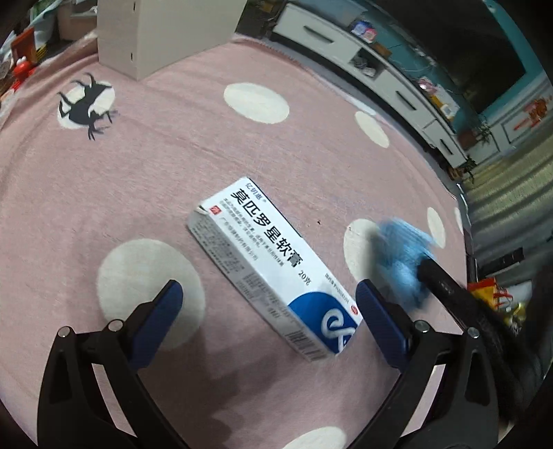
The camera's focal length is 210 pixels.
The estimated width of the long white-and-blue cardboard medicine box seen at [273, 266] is 0.053 m.
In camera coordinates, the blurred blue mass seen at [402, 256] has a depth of 0.145 m.
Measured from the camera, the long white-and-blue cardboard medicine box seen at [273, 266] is 0.119 m away.
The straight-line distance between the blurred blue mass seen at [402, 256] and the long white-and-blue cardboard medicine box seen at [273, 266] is 0.108 m.
